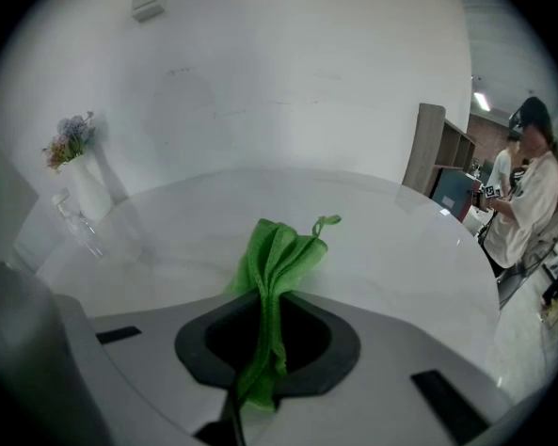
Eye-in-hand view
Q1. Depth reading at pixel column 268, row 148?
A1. 40.0 cm, roughly.

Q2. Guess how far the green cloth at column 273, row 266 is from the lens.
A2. Its depth is about 10.4 cm.

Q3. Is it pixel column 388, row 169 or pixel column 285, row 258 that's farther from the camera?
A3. My answer is pixel column 388, row 169.

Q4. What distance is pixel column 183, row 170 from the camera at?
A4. Roughly 36.8 cm.

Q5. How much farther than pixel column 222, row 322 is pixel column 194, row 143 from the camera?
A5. Approximately 27.3 cm.

